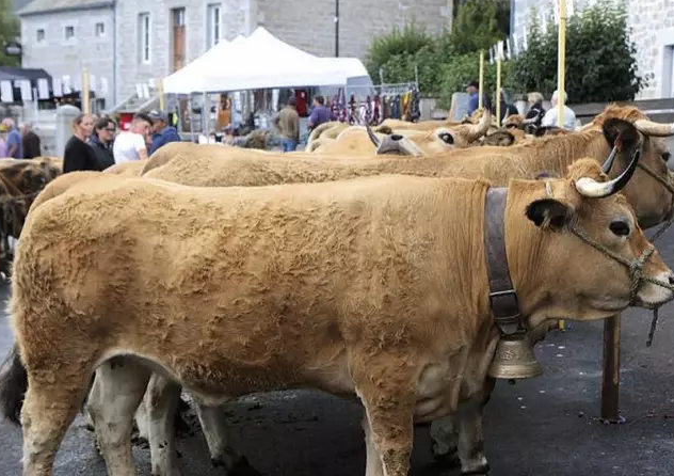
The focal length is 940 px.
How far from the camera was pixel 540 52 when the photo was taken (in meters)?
17.8

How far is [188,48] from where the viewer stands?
39616 mm

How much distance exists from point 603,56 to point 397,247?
1427cm

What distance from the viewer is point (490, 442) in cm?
627

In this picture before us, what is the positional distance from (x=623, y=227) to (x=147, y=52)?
4087 centimetres

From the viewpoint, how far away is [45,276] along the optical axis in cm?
446

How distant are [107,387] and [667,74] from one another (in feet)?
55.0

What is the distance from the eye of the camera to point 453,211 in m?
4.26

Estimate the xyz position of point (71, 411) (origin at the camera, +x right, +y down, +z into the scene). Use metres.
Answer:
(-1.30, 0.85, 4.58)

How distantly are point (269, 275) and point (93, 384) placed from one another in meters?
1.60

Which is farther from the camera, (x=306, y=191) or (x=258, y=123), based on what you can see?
(x=258, y=123)

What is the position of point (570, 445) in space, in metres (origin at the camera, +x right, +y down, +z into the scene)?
(1.51, 1.34, 6.10)

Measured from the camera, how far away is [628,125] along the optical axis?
647 cm

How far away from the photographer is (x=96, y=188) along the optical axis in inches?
183

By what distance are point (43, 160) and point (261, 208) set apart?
1097 centimetres

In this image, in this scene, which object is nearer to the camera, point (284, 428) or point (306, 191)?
point (306, 191)

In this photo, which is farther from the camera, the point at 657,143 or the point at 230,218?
the point at 657,143

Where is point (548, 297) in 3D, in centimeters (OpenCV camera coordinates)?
(95, 26, 422)

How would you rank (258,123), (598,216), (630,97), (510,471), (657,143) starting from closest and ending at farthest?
1. (598,216)
2. (510,471)
3. (657,143)
4. (630,97)
5. (258,123)

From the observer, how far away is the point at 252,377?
433 centimetres

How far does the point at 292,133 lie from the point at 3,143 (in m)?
6.53

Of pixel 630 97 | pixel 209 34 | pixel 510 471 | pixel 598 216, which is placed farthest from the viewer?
pixel 209 34

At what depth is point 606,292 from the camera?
417 cm
